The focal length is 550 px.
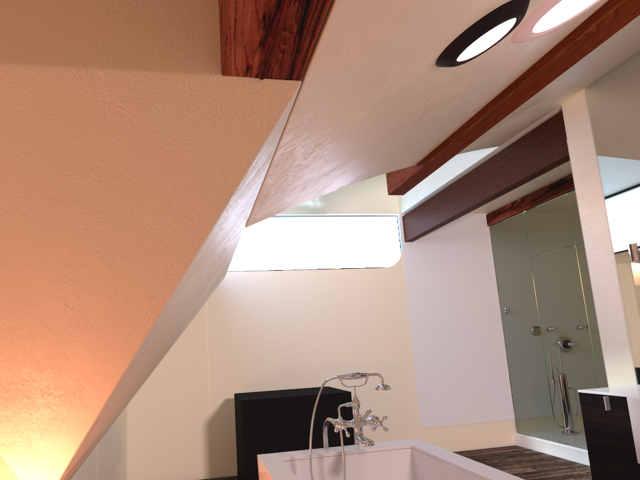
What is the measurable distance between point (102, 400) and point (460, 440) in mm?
4854

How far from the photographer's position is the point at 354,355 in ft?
18.5

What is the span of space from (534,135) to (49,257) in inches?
133

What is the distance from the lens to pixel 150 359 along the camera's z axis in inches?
81.9

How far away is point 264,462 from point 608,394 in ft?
5.29

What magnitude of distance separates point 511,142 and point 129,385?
319cm

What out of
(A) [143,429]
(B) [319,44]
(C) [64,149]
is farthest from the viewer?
(A) [143,429]

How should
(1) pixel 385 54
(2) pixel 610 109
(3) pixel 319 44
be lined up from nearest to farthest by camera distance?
(3) pixel 319 44
(1) pixel 385 54
(2) pixel 610 109

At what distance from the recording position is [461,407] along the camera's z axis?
5.79 meters

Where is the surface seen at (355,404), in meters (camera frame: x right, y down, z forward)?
(0.16, 0.63, 2.46)

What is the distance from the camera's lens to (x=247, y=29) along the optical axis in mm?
742

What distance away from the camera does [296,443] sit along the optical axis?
4.30 meters

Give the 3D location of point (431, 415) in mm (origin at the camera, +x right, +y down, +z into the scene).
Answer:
(1151, 1580, 5714)

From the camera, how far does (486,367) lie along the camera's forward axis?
19.4 ft

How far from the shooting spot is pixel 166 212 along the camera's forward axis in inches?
41.6

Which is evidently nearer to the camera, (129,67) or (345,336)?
(129,67)

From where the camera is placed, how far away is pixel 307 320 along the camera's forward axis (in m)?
5.60

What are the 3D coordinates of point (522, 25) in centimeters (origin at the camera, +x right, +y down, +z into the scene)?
(52, -60, 141)

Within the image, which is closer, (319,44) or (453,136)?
(319,44)

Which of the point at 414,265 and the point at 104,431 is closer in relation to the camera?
the point at 104,431

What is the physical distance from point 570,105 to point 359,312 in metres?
3.01

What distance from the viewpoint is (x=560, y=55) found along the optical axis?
1842 mm

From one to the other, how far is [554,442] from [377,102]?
4917mm
